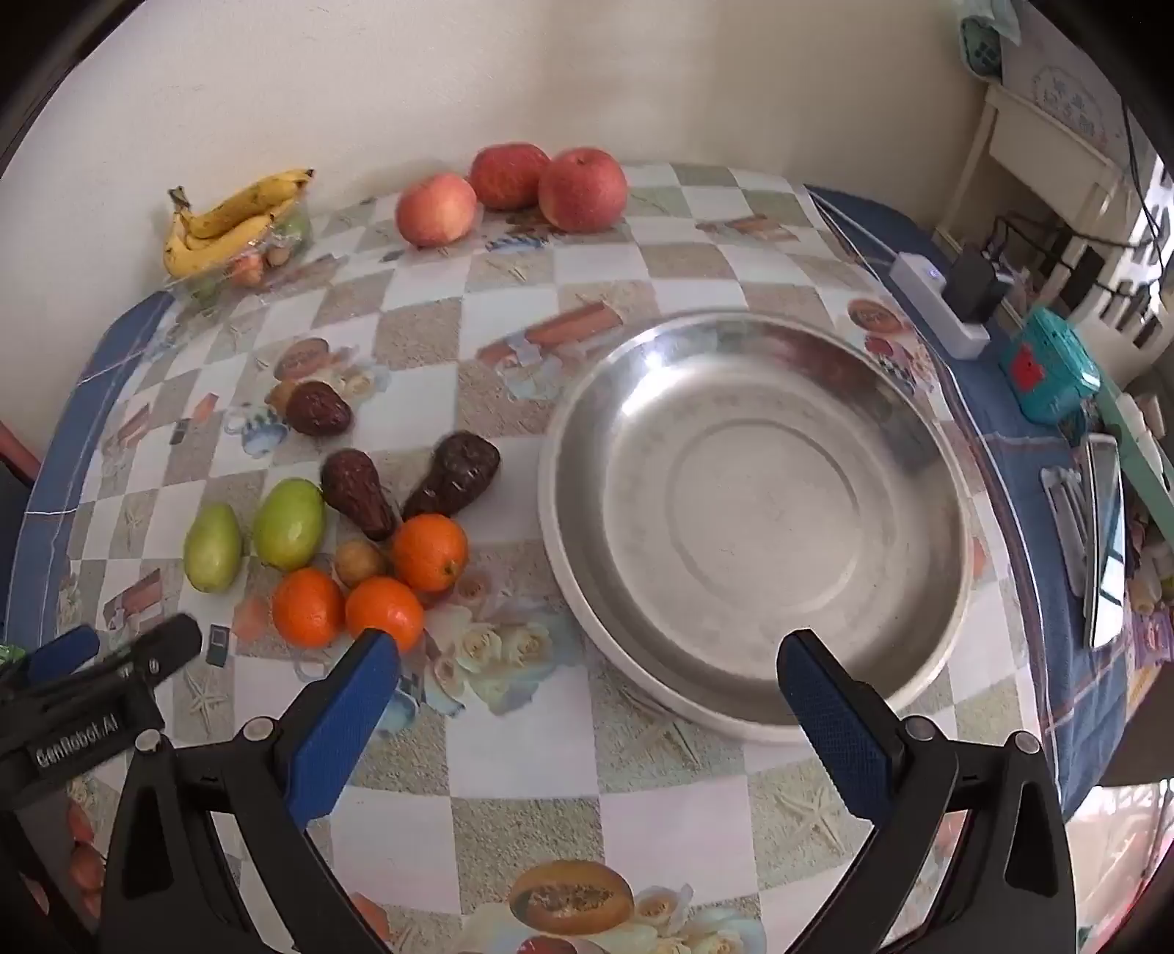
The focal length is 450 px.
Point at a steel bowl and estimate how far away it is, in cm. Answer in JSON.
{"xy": [739, 481], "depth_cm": 22.5}
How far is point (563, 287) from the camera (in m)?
0.28
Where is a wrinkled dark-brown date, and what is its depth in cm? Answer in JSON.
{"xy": [467, 461], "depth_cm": 19.7}
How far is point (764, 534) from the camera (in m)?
0.21
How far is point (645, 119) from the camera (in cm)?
34.4
